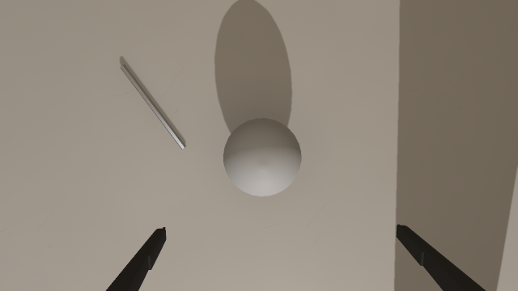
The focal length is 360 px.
How far is the ball from the end effector fingertips? Use cm.
approximately 10.7 centimetres
Advance the TCP 9.1 centimetres along its approach direction: would it remain short of the driver bit? (Y/N)
Y
State the gripper-frame displacement from the fingertips to pixel x=493, y=136. Use cm.
18.5 centimetres to the right, then 0.3 centimetres up, then 16.4 centimetres forward
Sideways move to line up with the driver bit, please. Use cm.
8.8 centimetres to the left
Along the approach direction, how far must the gripper still advance to reach pixel x=483, y=276? Use cm.
approximately 16.2 centimetres
